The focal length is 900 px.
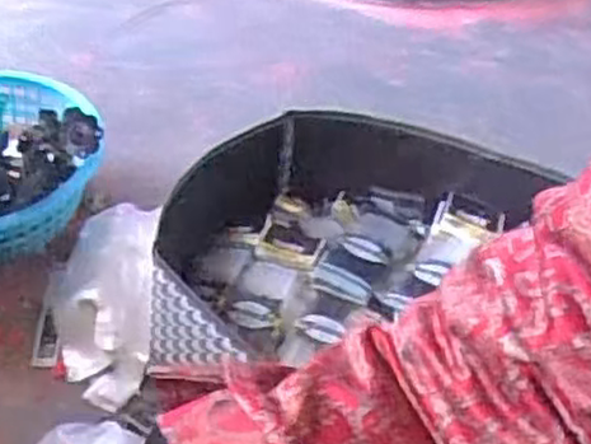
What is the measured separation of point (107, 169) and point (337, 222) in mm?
338

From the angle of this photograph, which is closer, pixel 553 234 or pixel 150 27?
pixel 553 234

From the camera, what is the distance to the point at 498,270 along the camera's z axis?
0.296 metres

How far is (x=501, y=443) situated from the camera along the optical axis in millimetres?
293

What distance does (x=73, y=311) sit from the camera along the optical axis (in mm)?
987

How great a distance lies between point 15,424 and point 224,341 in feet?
0.888

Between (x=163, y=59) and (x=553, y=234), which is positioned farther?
(x=163, y=59)

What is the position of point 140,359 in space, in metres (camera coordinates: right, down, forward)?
(-0.167, 0.147, 0.958)

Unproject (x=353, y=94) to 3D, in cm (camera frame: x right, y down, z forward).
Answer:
(9.0, -20.0, 142.0)

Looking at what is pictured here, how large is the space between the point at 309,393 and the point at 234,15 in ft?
4.591

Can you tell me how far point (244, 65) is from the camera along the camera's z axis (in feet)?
4.782

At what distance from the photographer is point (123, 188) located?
1.200m

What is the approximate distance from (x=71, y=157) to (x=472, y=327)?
2.773ft

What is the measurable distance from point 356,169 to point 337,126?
56 mm

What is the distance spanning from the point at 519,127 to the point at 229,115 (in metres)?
0.436

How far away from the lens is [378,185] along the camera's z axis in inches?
41.75

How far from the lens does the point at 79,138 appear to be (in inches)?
42.07

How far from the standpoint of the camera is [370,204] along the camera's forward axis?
1063mm

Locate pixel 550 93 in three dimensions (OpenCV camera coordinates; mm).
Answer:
(395, -201, 1435)

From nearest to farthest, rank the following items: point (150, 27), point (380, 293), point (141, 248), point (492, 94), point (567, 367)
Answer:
point (567, 367)
point (380, 293)
point (141, 248)
point (492, 94)
point (150, 27)

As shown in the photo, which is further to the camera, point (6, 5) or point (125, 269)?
point (6, 5)

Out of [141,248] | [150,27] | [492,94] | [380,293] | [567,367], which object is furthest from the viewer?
[150,27]

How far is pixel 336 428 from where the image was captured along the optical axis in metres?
0.300
